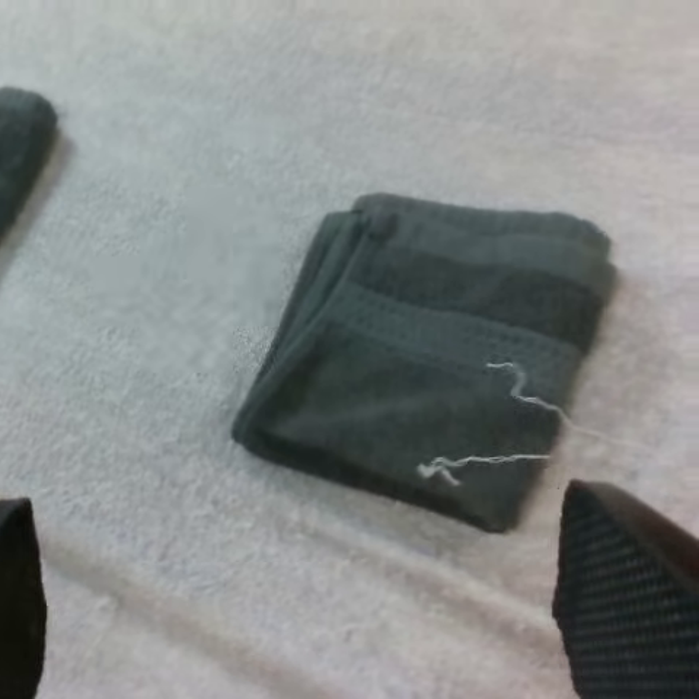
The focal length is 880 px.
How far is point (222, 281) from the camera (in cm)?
51.0
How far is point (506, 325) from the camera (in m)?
0.428
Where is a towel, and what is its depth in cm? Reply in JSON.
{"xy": [423, 297], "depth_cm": 45.1}
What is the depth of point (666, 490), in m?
0.384
